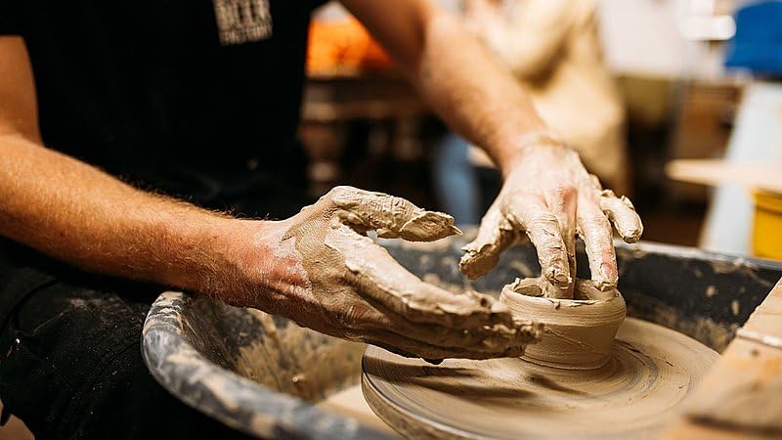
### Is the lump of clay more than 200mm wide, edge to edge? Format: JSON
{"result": false}

